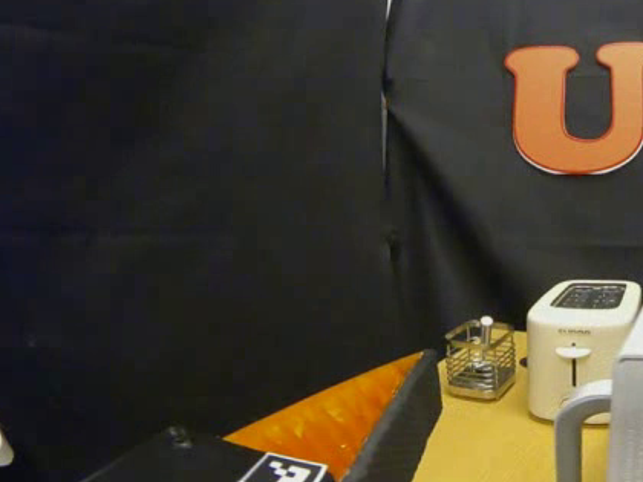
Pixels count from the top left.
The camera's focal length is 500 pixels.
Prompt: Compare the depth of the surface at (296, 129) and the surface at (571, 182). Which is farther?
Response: the surface at (296, 129)

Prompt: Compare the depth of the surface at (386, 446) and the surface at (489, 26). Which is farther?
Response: the surface at (489, 26)

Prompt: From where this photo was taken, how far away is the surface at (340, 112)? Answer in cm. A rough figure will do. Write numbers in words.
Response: one hundred one centimetres

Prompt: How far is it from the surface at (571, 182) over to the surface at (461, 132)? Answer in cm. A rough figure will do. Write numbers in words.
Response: twenty-six centimetres

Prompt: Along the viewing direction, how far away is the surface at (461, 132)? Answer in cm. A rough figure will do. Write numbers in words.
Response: ninety-six centimetres

